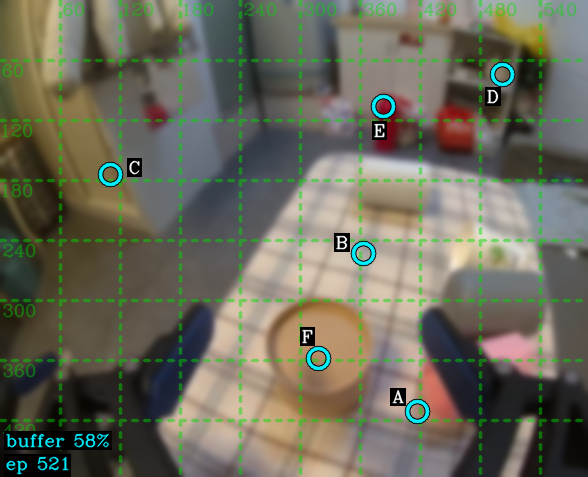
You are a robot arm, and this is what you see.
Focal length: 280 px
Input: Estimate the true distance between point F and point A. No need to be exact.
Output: 0.12m.
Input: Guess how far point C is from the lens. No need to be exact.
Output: 1.15m.
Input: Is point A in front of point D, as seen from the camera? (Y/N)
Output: Y.
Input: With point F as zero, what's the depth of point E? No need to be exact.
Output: 1.15m.
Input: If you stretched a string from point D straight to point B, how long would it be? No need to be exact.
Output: 1.88m.
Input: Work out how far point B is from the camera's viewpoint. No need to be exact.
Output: 0.33m.
